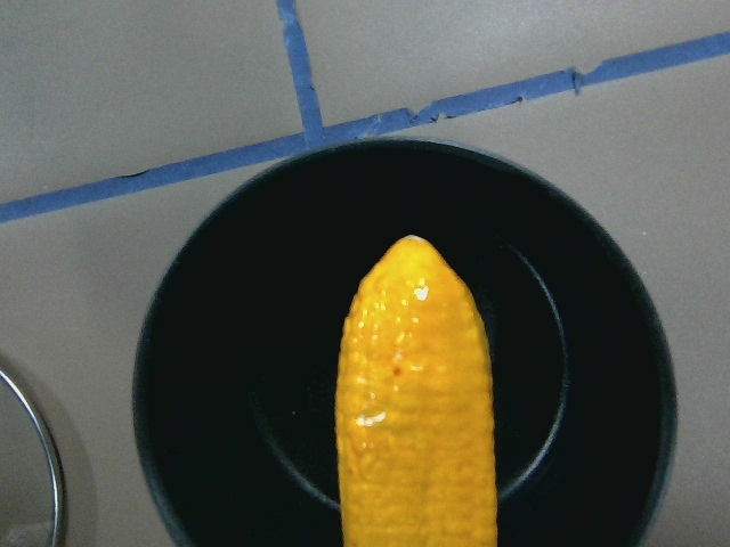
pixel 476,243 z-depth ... 249 millimetres.
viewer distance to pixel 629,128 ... 244 millimetres.
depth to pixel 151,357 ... 191 millimetres.
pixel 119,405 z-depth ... 274 millimetres.
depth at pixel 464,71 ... 253 millimetres.
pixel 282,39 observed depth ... 264 millimetres.
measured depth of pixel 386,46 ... 257 millimetres.
